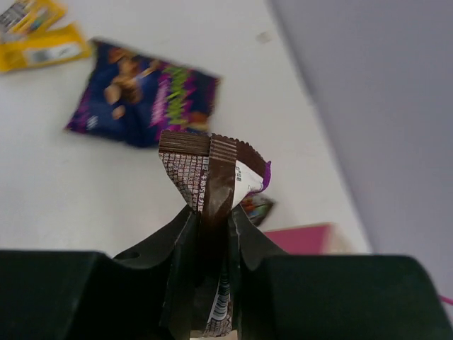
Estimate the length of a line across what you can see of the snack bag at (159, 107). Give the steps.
True size ~ 18.1 cm
Endpoints: (87, 85), (207, 122)
Apparent size = sqrt((207 - 87)**2 + (122 - 85)**2) = 126 px
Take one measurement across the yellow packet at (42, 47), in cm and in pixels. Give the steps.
True size ~ 4.8 cm
Endpoints: (40, 35), (46, 64)
Apparent size = sqrt((46 - 40)**2 + (64 - 35)**2) = 30 px
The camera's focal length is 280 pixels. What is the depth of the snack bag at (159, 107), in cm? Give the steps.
Distance from the camera = focal length * true size / apparent size = 280 * 18.1 / 126 = 40.2 cm
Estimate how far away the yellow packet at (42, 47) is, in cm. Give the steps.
Distance from the camera = focal length * true size / apparent size = 280 * 4.8 / 30 = 44.8 cm
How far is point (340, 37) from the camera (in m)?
0.516
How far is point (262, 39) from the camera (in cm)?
61.3
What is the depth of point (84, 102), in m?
0.381
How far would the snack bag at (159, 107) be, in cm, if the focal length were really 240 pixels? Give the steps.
Distance from the camera = focal length * true size / apparent size = 240 * 18.1 / 126 = 34.5 cm
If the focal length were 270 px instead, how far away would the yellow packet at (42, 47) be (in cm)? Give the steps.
Distance from the camera = focal length * true size / apparent size = 270 * 4.8 / 30 = 43.2 cm
